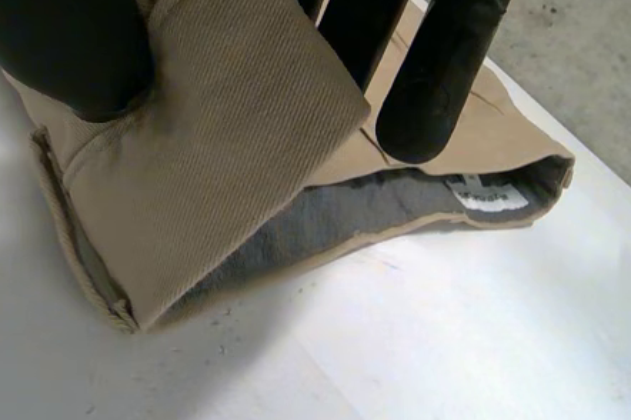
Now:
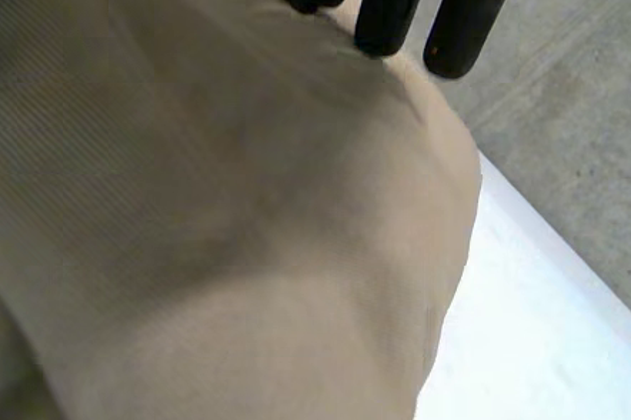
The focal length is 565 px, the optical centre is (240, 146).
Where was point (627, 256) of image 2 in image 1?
[509, 33]
